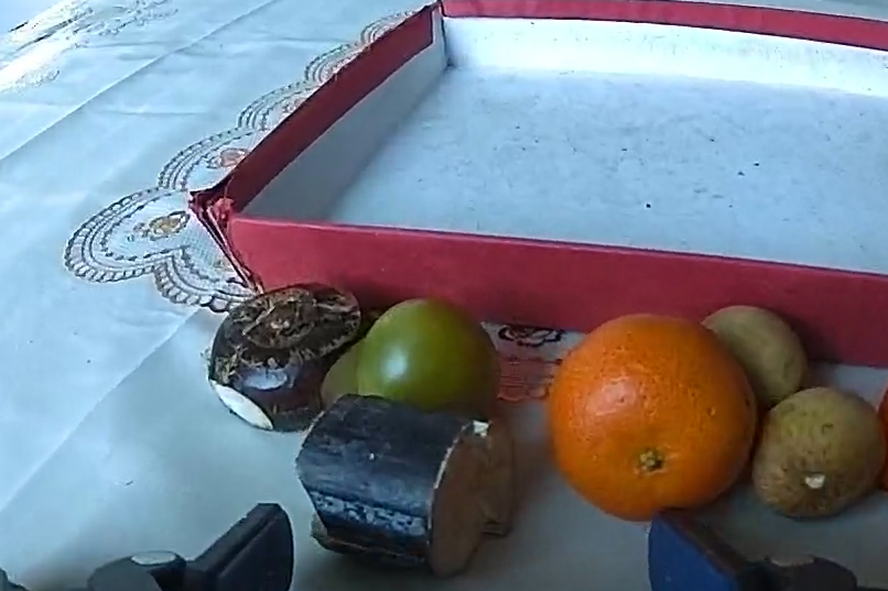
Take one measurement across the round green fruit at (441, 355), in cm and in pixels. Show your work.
True size ≈ 3.3 cm
Endpoints: (358, 344), (498, 364)
Size in the image = √((498 − 358)² + (364 − 344)²) = 141 px
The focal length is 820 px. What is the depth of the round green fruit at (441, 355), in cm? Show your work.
Distance = focal length × true size ÷ size in the image = 820 × 3.3 ÷ 141 = 19.2 cm
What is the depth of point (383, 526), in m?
0.151
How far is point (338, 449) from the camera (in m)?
0.156
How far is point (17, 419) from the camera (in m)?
0.212
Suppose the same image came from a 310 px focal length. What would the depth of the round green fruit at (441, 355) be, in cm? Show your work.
Distance = focal length × true size ÷ size in the image = 310 × 3.3 ÷ 141 = 7.3 cm
